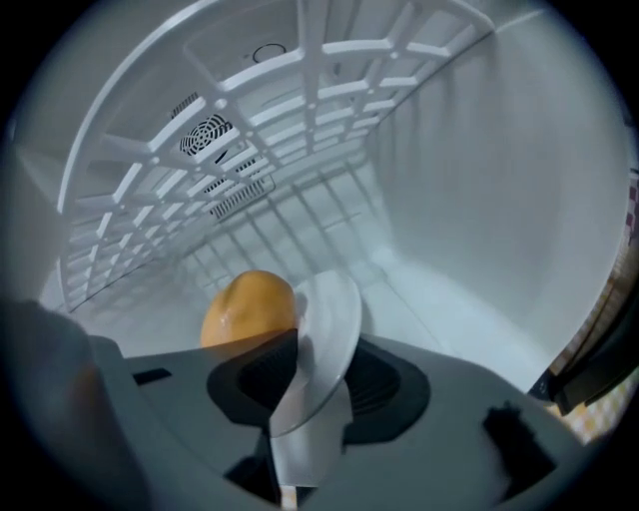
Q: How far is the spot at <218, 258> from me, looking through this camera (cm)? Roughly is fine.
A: 20 centimeters
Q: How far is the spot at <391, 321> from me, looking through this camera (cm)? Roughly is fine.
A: 13 centimeters
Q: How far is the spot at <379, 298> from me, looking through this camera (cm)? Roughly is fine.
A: 16 centimeters
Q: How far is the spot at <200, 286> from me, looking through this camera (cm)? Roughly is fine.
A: 21 centimeters
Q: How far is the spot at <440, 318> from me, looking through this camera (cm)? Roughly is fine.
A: 10 centimeters
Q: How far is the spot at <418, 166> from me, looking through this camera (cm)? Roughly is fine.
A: 10 centimeters
